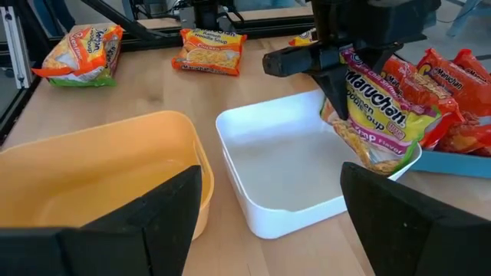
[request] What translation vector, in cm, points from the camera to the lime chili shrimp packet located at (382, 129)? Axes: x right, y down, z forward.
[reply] (14.1, -0.8, 25.9)
